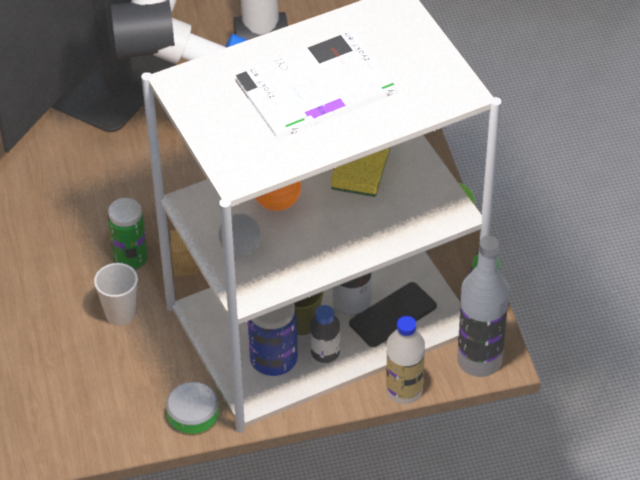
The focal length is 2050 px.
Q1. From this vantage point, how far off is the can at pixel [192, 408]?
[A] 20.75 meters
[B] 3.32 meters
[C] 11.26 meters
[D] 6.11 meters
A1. B

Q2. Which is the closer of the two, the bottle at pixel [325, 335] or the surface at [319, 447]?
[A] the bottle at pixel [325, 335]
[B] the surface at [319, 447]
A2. A

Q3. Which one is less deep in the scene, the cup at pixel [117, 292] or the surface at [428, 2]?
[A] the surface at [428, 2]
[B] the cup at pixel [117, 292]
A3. B

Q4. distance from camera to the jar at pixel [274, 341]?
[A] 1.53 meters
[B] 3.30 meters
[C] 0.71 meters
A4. B

